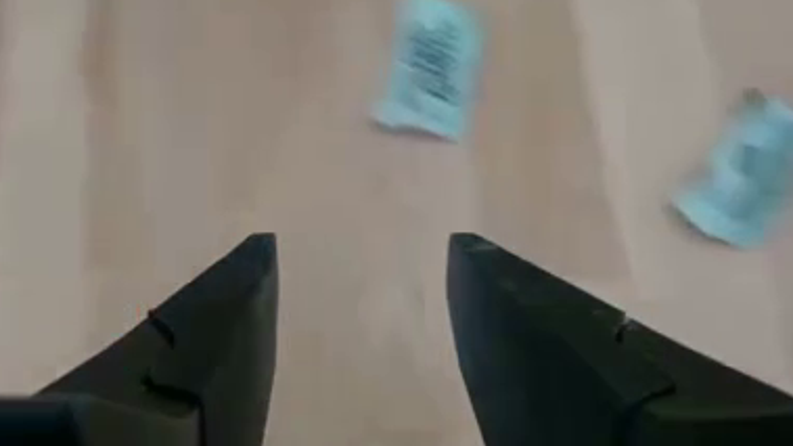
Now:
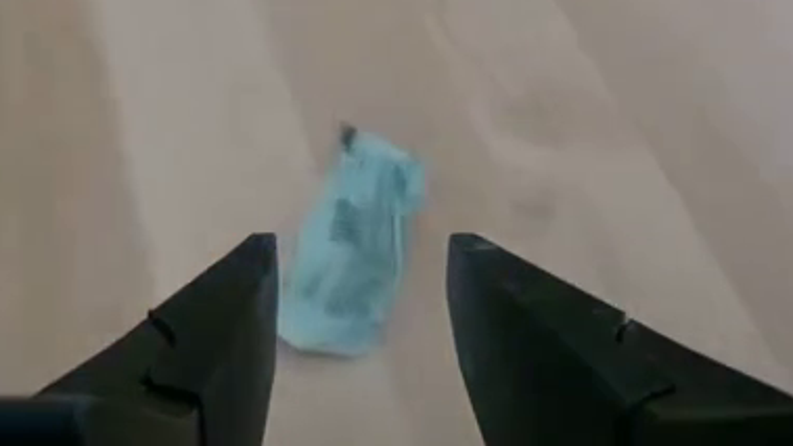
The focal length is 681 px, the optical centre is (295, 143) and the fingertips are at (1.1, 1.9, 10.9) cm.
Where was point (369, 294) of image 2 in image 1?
[757, 210]
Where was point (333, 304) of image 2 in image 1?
[732, 212]
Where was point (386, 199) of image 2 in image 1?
[780, 149]
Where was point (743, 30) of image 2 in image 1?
out of view
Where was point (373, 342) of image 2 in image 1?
[758, 241]
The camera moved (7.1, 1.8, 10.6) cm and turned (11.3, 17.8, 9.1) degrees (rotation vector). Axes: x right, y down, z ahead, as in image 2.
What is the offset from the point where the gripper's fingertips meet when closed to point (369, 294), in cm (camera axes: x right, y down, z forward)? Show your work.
Same point in image 1: (757, 210)
Lens distortion: small
Corrected for the turn = (757, 210) rotated by (-11.3, -17.8, -9.1) degrees = (517, 280)
Disparity in x = 517 - 369 = 148 px
Pixels from centre = 517 - 295 = 222 px
Depth = (focal length × move right - pixels from centre × move ahead) / disparity = (681 × 7.1 - 222 × 10.6) / 148 = (4835.1 - 2353.2) / 148 = 2481.9 / 148 = 16.8 cm
Right of the camera = (x - centre x) × depth / focal length = (369 - 295) × 16.8 / 681 = 1.8 cm
Down from the camera = (y - centre y) × depth / focal length = (294 - 143) × 16.8 / 681 = 3.7 cm
Offset = (right, down, depth) - fingertips = (1.8, 3.7, 16.8) - (1.1, 1.9, 10.9) = (0.7, 1.8, 5.9) cm
If I closed now, would that point be between the fingertips? no
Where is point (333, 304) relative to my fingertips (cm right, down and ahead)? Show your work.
Same point in image 1: (732, 212)
Lens distortion: small
Corrected for the turn = (732, 212) rotated by (-11.3, -17.8, -9.1) degrees = (499, 286)
Disparity in x = 499 - 333 = 166 px
Pixels from centre = 499 - 295 = 204 px
Depth = (focal length × move right - pixels from centre × move ahead) / disparity = (681 × 7.1 - 204 × 10.6) / 166 = (4835.1 - 2162.4) / 166 = 2672.7 / 166 = 16.1 cm
Right of the camera = (x - centre x) × depth / focal length = (333 - 295) × 16.1 / 681 = 0.9 cm
Down from the camera = (y - centre y) × depth / focal length = (304 - 143) × 16.1 / 681 = 3.8 cm
Offset = (right, down, depth) - fingertips = (0.9, 3.8, 16.1) - (1.1, 1.9, 10.9) = (-0.2, 1.9, 5.2) cm
If I closed now, would that point be between the fingertips? no
